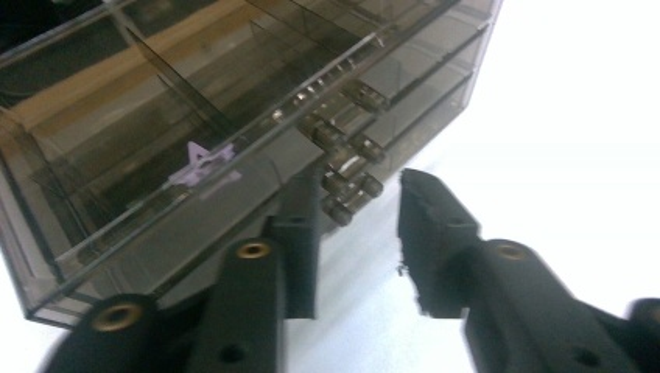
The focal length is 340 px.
<question>distance camera the spot at pixel 480,154
(in centimeters) Answer in a sentence.</question>
<answer>The range from the camera to the spot at pixel 480,154 is 22.2 centimeters.</answer>
<question>distance camera the spot at pixel 523,263
(in centimeters) Answer in a sentence.</question>
<answer>The range from the camera to the spot at pixel 523,263 is 6.7 centimeters.</answer>
<question>distance camera the spot at pixel 417,177
(in centimeters) Answer in a sentence.</question>
<answer>The range from the camera to the spot at pixel 417,177 is 9.8 centimeters.</answer>
<question>distance camera the spot at pixel 498,145
(in centimeters) Answer in a sentence.</question>
<answer>The range from the camera to the spot at pixel 498,145 is 22.4 centimeters.</answer>
<question>distance camera the spot at pixel 170,334
(in centimeters) Answer in a sentence.</question>
<answer>The range from the camera to the spot at pixel 170,334 is 6.5 centimeters.</answer>
<question>distance camera the spot at pixel 431,237
(in centimeters) Answer in a sentence.</question>
<answer>The range from the camera to the spot at pixel 431,237 is 7.9 centimeters.</answer>
<question>Not the pixel distance, the real one: how far is the spot at pixel 498,145 from the spot at pixel 628,115? (in centimeters) Answer in a sentence.</question>
<answer>The Euclidean distance from the spot at pixel 498,145 to the spot at pixel 628,115 measures 9.1 centimeters.</answer>
